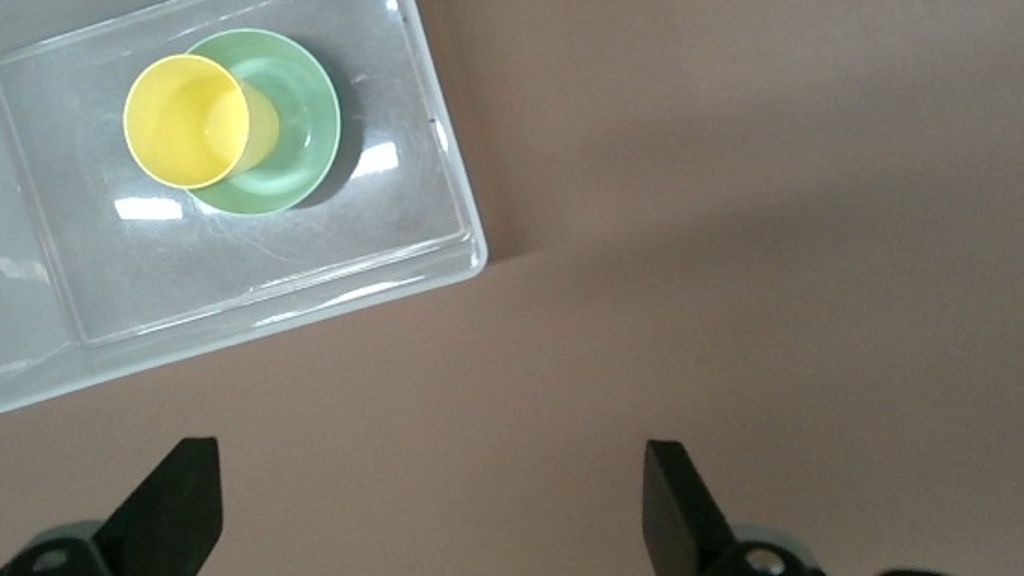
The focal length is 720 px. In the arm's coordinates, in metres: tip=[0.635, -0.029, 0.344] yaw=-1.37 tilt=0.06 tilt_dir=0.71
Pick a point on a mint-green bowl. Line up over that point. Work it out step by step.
Mint-green bowl: at (268, 60)
Spot straight below the gripper: (479, 283)
Offset right in the image ~ -0.143 m
Offset up in the image ~ 0.159 m
Image right, in the arm's axes = (cos(yaw), sin(yaw)) = (cos(-1.37), sin(-1.37)) = (0.199, -0.980)
Image up, in the arm's axes = (-sin(yaw), cos(yaw)) = (0.980, 0.199)
Move = offset right * image right + offset up * image up = -0.143 * (0.199, -0.980) + 0.159 * (0.980, 0.199) = (0.127, 0.172) m
New position = tip + move = (0.635, -0.029) + (0.127, 0.172) = (0.762, 0.143) m
Length of the move = sqrt(0.127**2 + 0.172**2) = 0.214 m
Lined up before moving (within 0.02 m)? 0.214 >= 0.02, so no
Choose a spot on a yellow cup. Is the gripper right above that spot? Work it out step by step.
Yellow cup: at (201, 125)
Spot straight below the gripper: (479, 283)
Offset right in the image ~ -0.188 m
Offset up in the image ~ 0.114 m
Image right, in the arm's axes = (cos(yaw), sin(yaw)) = (cos(-1.37), sin(-1.37)) = (0.199, -0.980)
Image up, in the arm's axes = (-sin(yaw), cos(yaw)) = (0.980, 0.199)
Move = offset right * image right + offset up * image up = -0.188 * (0.199, -0.980) + 0.114 * (0.980, 0.199) = (0.074, 0.207) m
New position = tip + move = (0.635, -0.029) + (0.074, 0.207) = (0.709, 0.178) m
Length of the move = sqrt(0.074**2 + 0.207**2) = 0.220 m
Lined up (within 0.02 m)? 0.220 >= 0.02, so no
